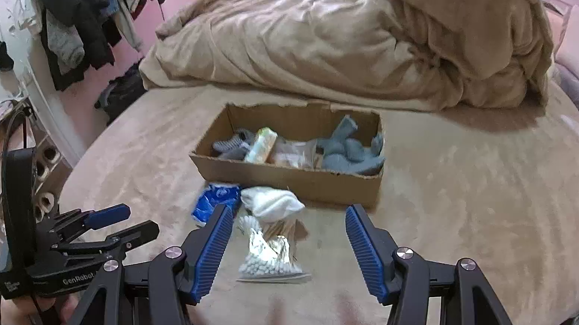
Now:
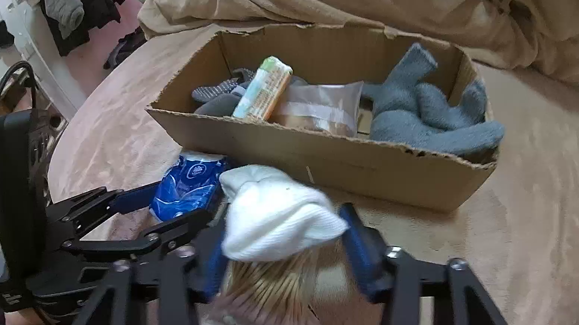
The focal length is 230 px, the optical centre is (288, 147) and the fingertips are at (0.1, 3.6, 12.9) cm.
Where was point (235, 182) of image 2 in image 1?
[250, 194]
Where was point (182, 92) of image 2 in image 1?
[207, 144]
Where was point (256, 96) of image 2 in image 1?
[259, 150]
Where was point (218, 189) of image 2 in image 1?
[238, 201]
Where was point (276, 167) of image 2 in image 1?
[270, 186]
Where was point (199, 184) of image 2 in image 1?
[225, 199]
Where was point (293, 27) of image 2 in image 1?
[276, 106]
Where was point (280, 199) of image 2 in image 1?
[274, 194]
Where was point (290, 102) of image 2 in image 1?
[277, 153]
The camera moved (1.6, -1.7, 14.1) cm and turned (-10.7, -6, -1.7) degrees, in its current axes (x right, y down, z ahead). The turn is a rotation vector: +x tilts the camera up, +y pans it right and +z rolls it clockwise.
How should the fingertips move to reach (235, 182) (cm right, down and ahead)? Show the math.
Same point in image 1: (250, 194)
Lens distortion: small
With the camera's turn undone = (250, 194) rotated by (10.7, 6, 1.7) degrees = (274, 149)
Disparity in x = 274 - 235 = 39 px
Pixels from centre = 274 - 288 = -14 px
Depth = (focal length · move right - pixels from centre · move ahead) / disparity = (230 · 1.6 - (-14) · 14.1) / 39 = (368 - (-197.4)) / 39 = 565.4 / 39 = 14.5 cm
Right of the camera ≈ -3.5 cm
Down from the camera ≈ 2.2 cm
Offset = (right, down, depth) - fingertips = (-3.5, 2.2, 14.5) - (0.1, 3.6, 12.9) = (-3.6, -1.4, 1.6) cm
Would the fingertips close on that exact spot? no
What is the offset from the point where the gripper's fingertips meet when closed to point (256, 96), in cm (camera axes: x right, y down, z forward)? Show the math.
Same point in image 1: (259, 150)
Lens distortion: small
With the camera's turn undone = (259, 150) rotated by (10.7, 6, 1.7) degrees = (284, 106)
Disparity in x = 284 - 256 = 28 px
Pixels from centre = 284 - 288 = -4 px
Depth = (focal length · move right - pixels from centre · move ahead) / disparity = (230 · 1.6 - (-4) · 14.1) / 28 = (368 - (-56.4)) / 28 = 424.4 / 28 = 15.2 cm
Right of the camera = (x - centre x) · depth / focal length = (256 - 288) · 15.2 / 230 = -2.1 cm
Down from the camera = (y - centre y) · depth / focal length = (96 - 147) · 15.2 / 230 = -3.4 cm
Offset = (right, down, depth) - fingertips = (-2.1, -3.4, 15.2) - (0.1, 3.6, 12.9) = (-2.2, -7.0, 2.3) cm
Would the fingertips close on that exact spot? no
